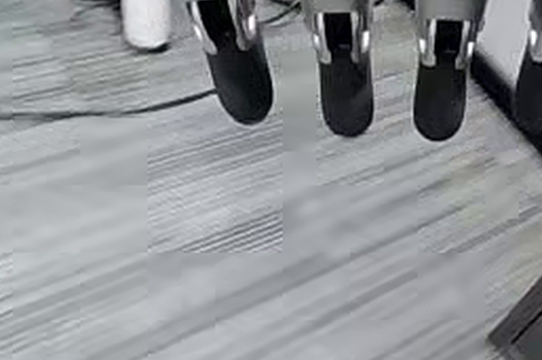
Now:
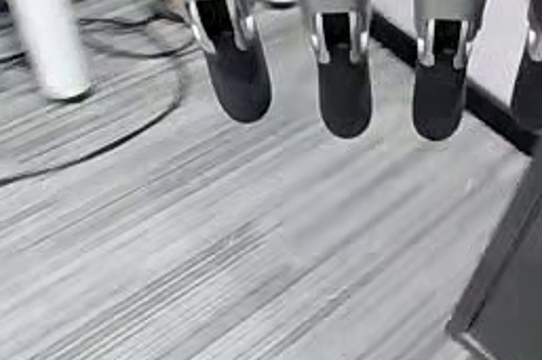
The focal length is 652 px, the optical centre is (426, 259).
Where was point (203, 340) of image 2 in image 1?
[228, 310]
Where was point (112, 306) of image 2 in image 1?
[146, 258]
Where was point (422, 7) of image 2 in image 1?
on the gripper
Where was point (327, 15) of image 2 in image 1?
on the gripper
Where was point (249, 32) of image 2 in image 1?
on the gripper
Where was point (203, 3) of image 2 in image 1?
on the gripper
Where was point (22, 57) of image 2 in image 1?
out of view
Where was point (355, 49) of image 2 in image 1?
on the gripper
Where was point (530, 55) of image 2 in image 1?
on the gripper
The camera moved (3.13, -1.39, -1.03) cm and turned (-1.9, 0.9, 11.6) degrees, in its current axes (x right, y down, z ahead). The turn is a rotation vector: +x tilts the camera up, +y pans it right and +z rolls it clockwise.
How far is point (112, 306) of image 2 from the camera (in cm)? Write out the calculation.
Match in image 1: (146, 258)
Lens distortion: small
Corrected for the turn = (146, 258) rotated by (1.9, -0.9, -11.6) degrees = (137, 294)
Parallax in x = 137 - 112 = 25 px
Pixels from centre = 137 - 426 = -289 px
Depth = (focal length · move right - pixels from centre · move ahead) / parallax = (652 · 3.13 - (-289) · (-1.03)) / 25 = (2040.76 - 297.67) / 25 = 1743.09 / 25 = 69.7 cm
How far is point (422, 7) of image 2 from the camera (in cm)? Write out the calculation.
Match in image 1: it moves with the camera, so can't triangulate
Estimated depth ≈ 13.9 cm
